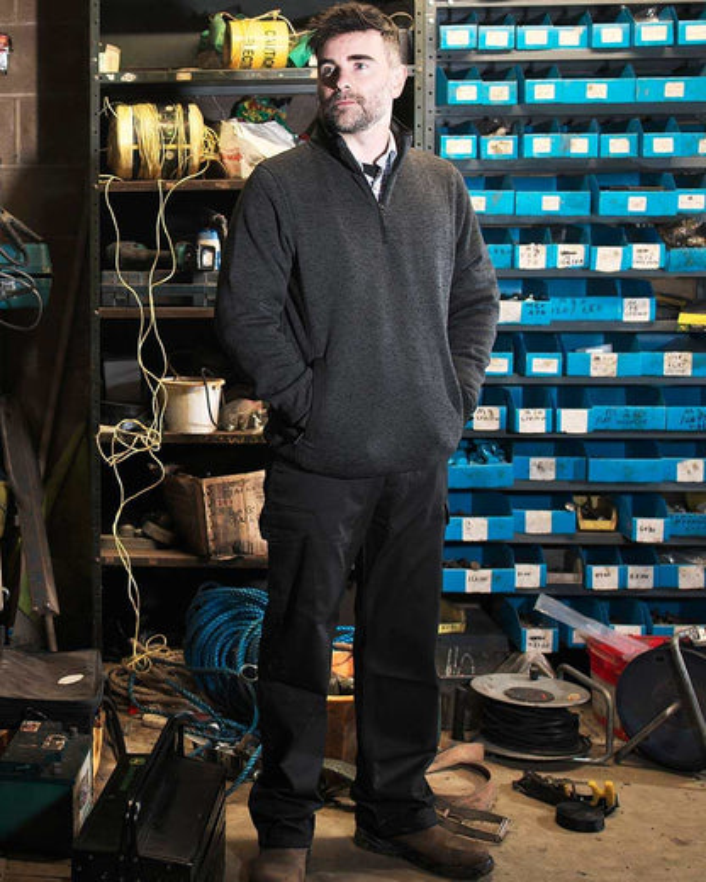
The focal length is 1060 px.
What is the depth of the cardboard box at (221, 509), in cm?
358.2
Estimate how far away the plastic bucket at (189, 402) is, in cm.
356.4
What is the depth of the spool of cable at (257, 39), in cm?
351.2
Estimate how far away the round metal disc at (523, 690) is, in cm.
321.3
